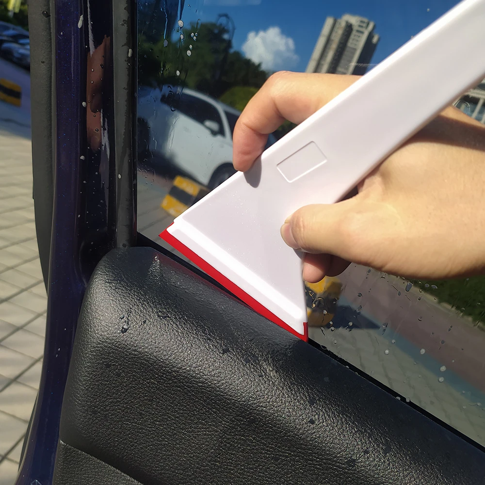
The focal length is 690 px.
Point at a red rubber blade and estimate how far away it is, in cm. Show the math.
Position in the image: (231, 284)
Opposite edges: (161, 233), (306, 341)
Size in the image = √((306 − 161)² + (341 − 233)²) = 181 px
True size ≈ 13.0 cm
Distance = focal length × true size / size in the image = 690 × 13.0 / 181 = 49.6 cm
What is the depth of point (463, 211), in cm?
39.7
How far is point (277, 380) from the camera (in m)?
0.479
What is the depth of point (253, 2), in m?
0.466
